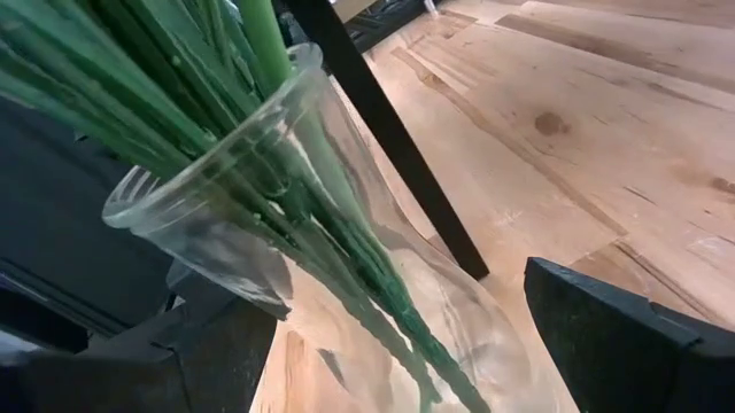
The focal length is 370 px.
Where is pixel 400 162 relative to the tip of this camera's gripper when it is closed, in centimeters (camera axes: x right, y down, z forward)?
(-0.1, -3.6, 3.6)

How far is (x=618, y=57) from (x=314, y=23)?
247 millimetres

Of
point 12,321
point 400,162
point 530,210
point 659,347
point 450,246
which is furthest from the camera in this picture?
point 12,321

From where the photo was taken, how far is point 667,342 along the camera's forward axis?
61 millimetres

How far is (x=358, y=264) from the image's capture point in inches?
3.46

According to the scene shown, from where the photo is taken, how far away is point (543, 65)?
0.309 m

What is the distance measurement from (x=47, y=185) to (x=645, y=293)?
246.7cm

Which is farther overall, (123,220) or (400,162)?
(400,162)

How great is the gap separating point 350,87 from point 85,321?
244.0 cm

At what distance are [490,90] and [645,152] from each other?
0.163 meters

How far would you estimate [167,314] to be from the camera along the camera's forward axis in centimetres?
7.0

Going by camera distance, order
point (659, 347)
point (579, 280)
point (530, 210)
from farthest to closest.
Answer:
point (530, 210), point (579, 280), point (659, 347)

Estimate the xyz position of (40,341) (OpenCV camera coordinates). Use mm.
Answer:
(-1835, 738, 2018)

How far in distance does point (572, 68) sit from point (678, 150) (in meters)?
0.130

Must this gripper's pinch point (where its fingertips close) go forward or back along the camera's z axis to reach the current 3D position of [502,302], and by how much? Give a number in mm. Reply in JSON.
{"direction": "forward", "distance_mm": 66}

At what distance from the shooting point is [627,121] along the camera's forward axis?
0.213m

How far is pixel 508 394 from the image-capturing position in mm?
147

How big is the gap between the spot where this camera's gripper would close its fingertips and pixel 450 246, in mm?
71

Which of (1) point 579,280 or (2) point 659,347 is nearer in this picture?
(2) point 659,347

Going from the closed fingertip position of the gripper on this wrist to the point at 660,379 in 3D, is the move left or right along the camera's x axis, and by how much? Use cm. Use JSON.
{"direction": "right", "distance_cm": 3.8}

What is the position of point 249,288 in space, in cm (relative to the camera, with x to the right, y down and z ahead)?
(-2.7, 1.8, 8.1)

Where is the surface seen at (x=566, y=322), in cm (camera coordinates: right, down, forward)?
(4.5, 2.7, 8.6)

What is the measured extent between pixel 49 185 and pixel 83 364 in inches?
96.39

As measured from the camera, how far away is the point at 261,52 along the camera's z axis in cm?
7.2

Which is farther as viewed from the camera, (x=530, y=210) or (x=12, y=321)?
(x=12, y=321)

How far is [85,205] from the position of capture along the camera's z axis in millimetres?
1981

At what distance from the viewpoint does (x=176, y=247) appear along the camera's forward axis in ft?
0.236
